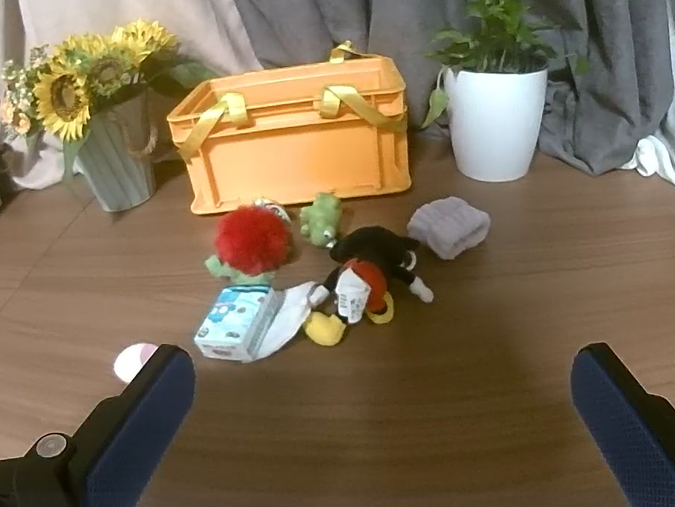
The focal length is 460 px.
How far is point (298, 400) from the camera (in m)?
0.329
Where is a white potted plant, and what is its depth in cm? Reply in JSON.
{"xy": [498, 102], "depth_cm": 52.9}
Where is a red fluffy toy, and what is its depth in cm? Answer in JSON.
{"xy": [255, 240], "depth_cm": 43.6}
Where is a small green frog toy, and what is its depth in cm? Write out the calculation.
Position in the image: (321, 215)
Opposite edges: (320, 194), (320, 248)
Span in the image = 248 - 194 = 54 px
True span: about 5.8 cm
Depth = focal length * true span / span in the image = 460 * 5.8 / 54 = 49.4 cm
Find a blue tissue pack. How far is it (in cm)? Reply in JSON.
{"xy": [235, 322], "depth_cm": 36.2}
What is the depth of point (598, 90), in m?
0.571
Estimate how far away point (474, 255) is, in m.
0.471
